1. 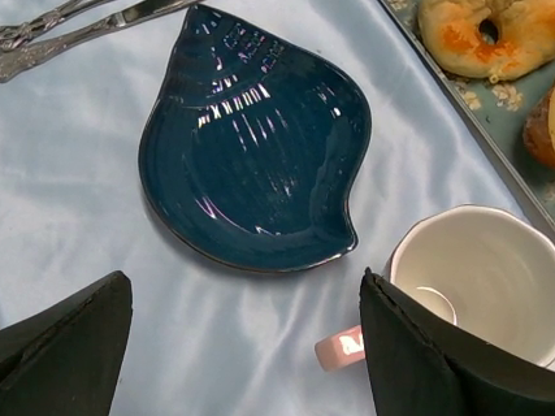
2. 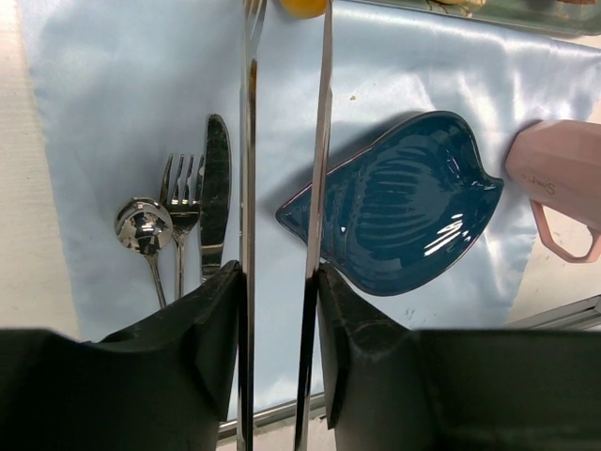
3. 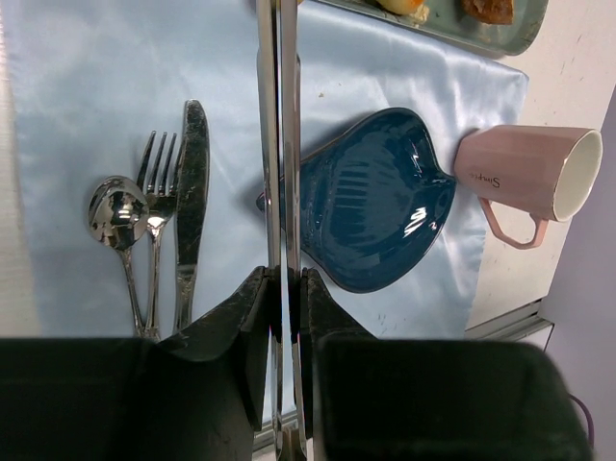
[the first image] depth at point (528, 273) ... 9.7 inches
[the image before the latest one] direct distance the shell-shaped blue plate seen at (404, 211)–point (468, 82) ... 4.6 inches
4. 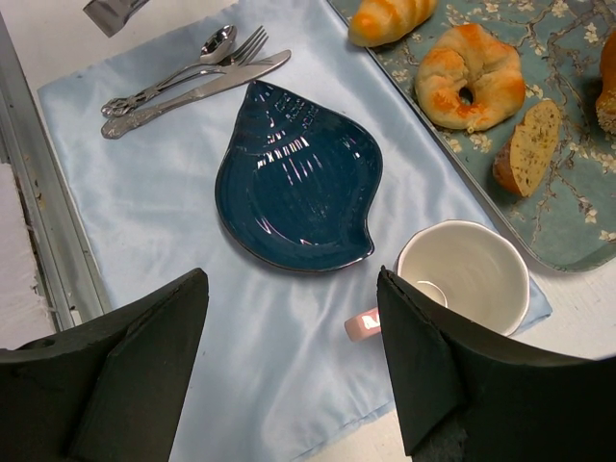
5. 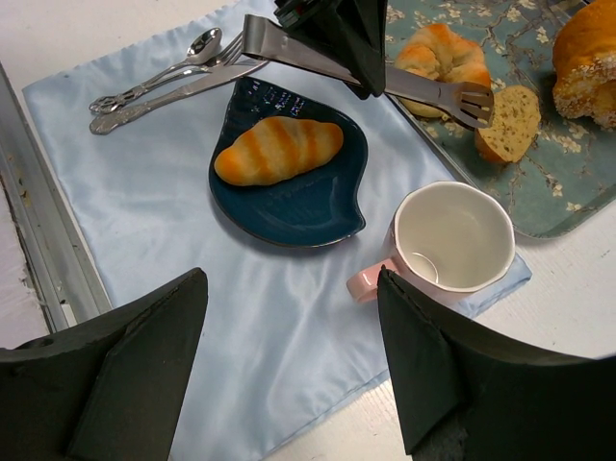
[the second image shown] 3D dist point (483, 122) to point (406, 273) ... 5.9 inches
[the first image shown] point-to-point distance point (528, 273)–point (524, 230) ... 0.9 inches
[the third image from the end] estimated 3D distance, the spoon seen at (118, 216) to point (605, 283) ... 31.5 inches
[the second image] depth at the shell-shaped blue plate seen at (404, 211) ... 12.0 inches
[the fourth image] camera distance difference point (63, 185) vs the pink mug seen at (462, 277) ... 3.9 inches
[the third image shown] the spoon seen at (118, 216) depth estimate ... 8.5 inches
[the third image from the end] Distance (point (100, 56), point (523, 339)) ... 30.4 inches
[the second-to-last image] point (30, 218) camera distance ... 15.1 inches
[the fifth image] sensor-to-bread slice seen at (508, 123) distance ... 15.1 inches
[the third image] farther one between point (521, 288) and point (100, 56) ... point (521, 288)
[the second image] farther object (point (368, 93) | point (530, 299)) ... point (530, 299)
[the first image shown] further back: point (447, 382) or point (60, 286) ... point (60, 286)
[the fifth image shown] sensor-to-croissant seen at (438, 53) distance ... 15.9 inches
